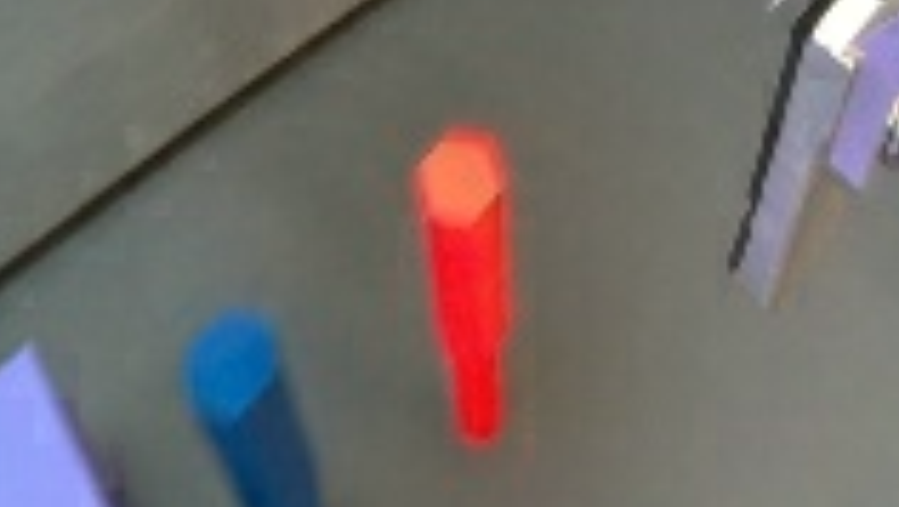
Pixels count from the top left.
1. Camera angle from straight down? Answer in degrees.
36°
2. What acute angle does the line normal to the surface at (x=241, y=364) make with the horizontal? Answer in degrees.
89°
